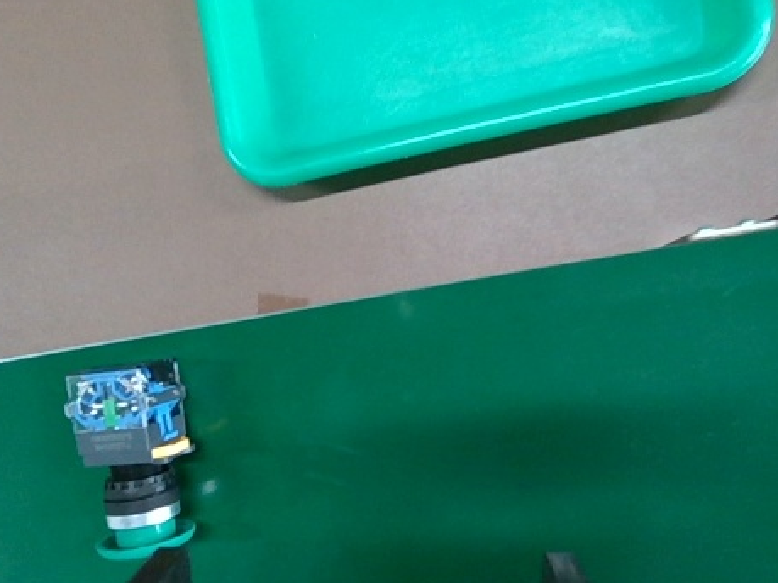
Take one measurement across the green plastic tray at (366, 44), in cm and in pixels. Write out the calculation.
True size ≈ 25.0 cm
Edges: (209, 55), (758, 55)
Apparent size = 758 - 209 = 549 px
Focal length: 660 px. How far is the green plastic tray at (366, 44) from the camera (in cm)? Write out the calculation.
Depth = focal length * true size / apparent size = 660 * 25.0 / 549 = 30.1 cm
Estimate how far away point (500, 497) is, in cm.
25.8
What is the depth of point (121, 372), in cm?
27.0
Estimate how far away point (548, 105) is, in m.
0.289
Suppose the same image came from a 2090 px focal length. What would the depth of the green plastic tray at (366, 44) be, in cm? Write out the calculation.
Depth = focal length * true size / apparent size = 2090 * 25.0 / 549 = 95.2 cm
